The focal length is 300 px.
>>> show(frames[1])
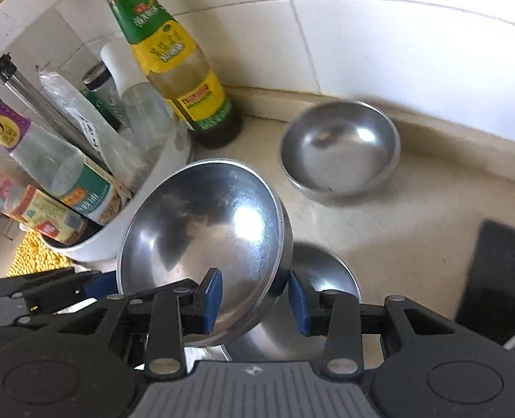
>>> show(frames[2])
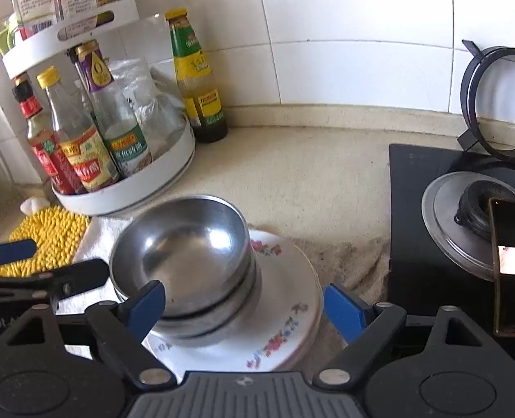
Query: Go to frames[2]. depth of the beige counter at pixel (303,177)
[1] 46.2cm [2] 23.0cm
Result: 1
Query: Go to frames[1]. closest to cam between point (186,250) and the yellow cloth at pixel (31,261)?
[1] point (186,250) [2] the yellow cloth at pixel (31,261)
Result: 1
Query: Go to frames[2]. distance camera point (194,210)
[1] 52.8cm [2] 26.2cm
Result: 2
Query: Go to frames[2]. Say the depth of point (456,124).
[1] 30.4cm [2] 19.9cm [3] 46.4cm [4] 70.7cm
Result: 3
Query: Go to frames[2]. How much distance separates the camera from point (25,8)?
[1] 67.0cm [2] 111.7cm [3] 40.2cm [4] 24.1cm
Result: 4
